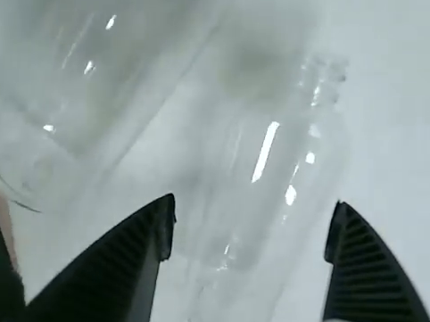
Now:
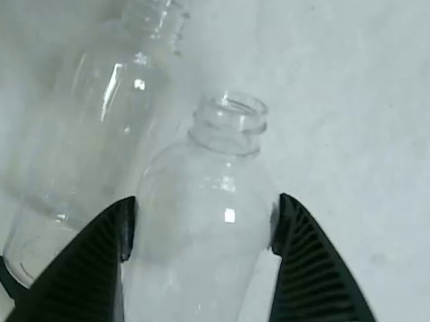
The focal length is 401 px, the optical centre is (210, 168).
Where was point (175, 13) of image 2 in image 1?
out of view
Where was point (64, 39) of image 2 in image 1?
out of view
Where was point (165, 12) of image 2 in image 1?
out of view
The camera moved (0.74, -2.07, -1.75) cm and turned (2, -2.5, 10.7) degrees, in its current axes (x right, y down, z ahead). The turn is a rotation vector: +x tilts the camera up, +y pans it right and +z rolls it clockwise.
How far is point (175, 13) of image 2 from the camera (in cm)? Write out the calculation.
Match in image 1: out of view, so can't triangulate
Estimated depth ≈ 15.3 cm
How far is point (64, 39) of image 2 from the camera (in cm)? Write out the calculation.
Match in image 1: out of view, so can't triangulate
Estimated depth ≈ 15.5 cm
